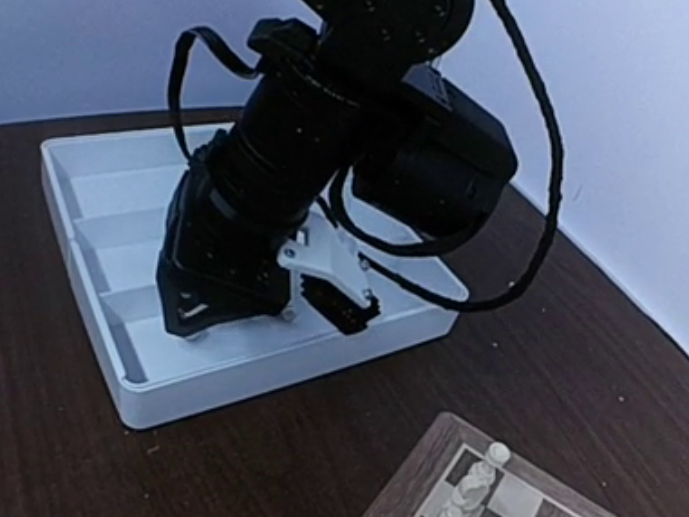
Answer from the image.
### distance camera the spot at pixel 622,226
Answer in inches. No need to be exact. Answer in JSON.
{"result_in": 25}

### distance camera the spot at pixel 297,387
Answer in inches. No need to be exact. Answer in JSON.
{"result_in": 16}

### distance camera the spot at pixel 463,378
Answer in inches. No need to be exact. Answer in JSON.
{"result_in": 18}

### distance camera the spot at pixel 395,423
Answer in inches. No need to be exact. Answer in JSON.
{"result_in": 16}

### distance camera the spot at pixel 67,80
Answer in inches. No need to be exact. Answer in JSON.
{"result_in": 25}

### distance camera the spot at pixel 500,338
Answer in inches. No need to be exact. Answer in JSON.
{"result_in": 20}

